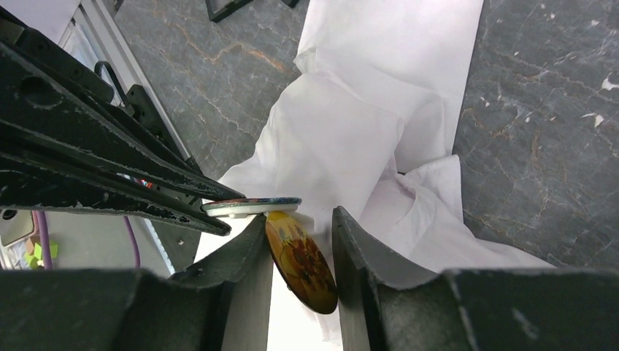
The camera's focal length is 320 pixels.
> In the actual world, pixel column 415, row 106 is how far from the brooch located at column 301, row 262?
8.2 inches
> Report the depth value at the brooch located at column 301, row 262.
4.8 inches
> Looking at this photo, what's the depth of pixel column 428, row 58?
10.9 inches
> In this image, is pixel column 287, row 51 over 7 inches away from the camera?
yep
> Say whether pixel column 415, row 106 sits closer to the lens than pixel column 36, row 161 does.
nope
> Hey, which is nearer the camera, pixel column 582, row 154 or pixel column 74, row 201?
pixel column 74, row 201
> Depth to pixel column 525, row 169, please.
9.7 inches
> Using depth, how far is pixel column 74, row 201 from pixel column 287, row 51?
11.4 inches
